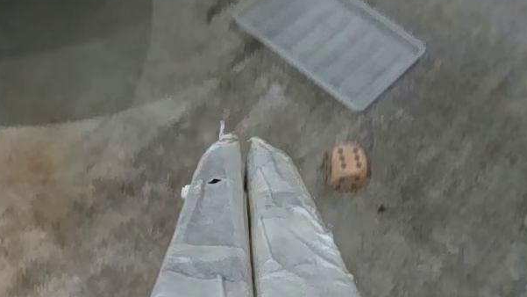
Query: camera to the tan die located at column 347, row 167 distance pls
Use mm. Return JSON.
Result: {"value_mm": 775}
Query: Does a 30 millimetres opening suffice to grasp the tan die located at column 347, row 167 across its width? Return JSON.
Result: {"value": false}
